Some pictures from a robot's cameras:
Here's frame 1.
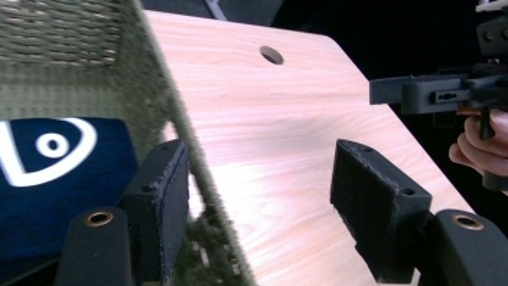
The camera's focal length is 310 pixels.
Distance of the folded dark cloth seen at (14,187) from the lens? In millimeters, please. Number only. 197
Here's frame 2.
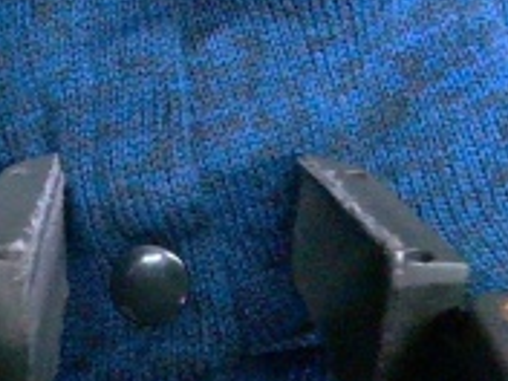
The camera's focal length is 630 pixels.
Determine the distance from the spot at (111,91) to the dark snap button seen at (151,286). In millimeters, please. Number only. 34
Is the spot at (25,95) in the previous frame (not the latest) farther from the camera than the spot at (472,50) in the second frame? yes
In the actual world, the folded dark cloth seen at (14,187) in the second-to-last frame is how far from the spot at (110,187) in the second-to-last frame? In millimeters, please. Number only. 62
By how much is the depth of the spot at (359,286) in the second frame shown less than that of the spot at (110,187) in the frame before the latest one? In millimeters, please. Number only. 157
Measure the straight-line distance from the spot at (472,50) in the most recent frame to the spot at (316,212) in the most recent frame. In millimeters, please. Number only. 49
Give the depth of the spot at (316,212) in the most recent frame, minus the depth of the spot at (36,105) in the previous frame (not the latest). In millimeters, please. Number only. -196
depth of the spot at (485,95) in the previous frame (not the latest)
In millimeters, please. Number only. 235
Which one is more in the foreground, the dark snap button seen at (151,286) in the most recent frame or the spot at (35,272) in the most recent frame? spot at (35,272) in the most recent frame
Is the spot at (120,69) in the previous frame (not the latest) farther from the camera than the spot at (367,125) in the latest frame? yes
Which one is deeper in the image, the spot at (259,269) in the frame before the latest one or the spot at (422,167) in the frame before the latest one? spot at (422,167) in the frame before the latest one
